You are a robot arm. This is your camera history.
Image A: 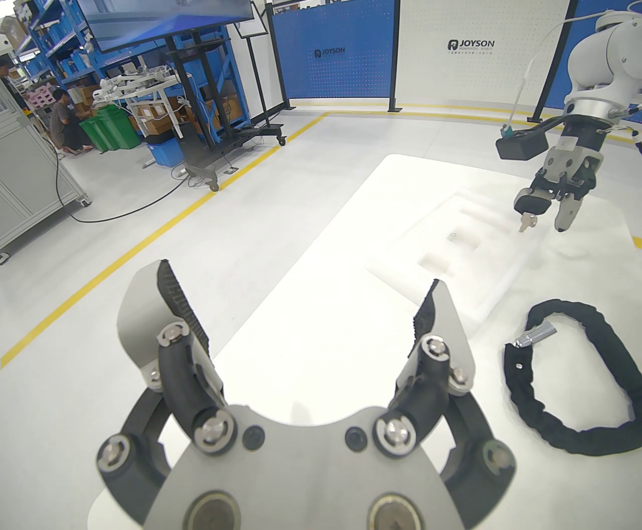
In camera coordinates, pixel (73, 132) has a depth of 3.6 m.
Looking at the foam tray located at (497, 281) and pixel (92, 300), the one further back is pixel (92, 300).
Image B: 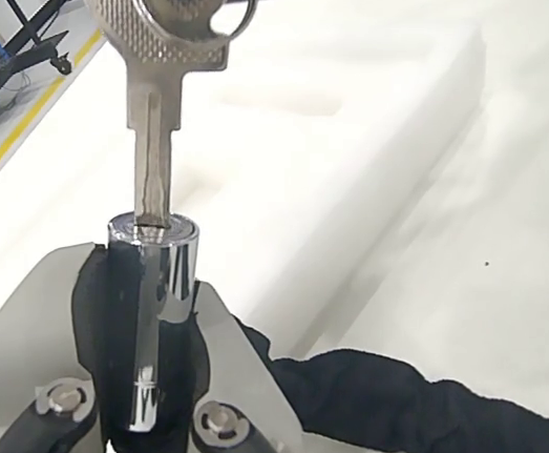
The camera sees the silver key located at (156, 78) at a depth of 0.1 m.
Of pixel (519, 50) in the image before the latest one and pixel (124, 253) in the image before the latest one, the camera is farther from pixel (519, 50) in the image before the latest one.
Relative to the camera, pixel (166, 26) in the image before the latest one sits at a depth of 1.5 m.
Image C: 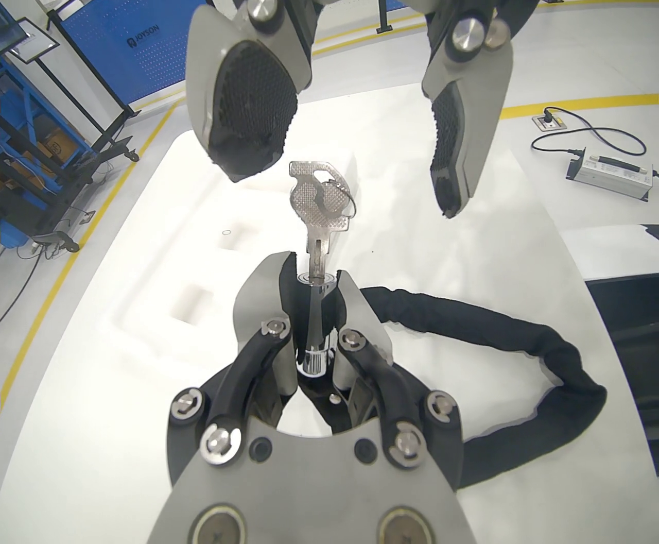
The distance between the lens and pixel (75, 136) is 2.2 m.
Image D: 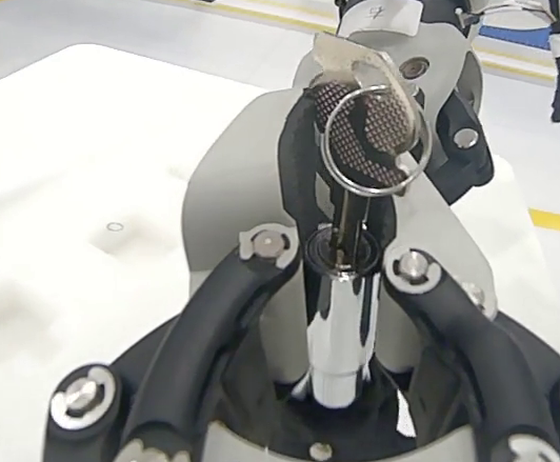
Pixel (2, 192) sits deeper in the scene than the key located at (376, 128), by 0.3 m.
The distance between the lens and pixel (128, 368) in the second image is 0.1 m.
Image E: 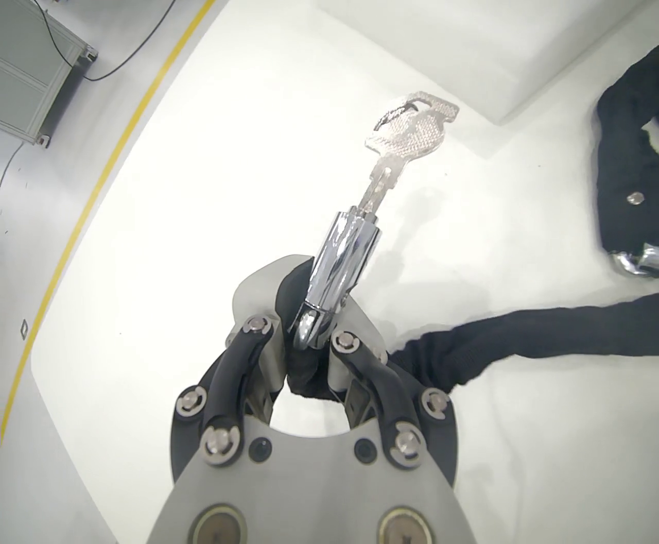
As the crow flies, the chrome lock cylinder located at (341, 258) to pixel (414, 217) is 0.1 m.
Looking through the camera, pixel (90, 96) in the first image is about 3.5 m away.
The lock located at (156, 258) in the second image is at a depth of 0.1 m.
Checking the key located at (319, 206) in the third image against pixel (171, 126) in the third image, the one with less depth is the key located at (319, 206) in the third image.
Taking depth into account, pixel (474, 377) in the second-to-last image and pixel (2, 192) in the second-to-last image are 0.4 m apart.
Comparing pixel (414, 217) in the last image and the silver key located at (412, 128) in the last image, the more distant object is pixel (414, 217) in the last image.
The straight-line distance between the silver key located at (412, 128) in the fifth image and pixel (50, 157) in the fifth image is 3.0 m.
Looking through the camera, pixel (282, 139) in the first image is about 2.5 m away.
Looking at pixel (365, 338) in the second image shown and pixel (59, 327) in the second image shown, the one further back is pixel (365, 338) in the second image shown.
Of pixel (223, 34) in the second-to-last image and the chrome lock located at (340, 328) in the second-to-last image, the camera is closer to the chrome lock located at (340, 328) in the second-to-last image.
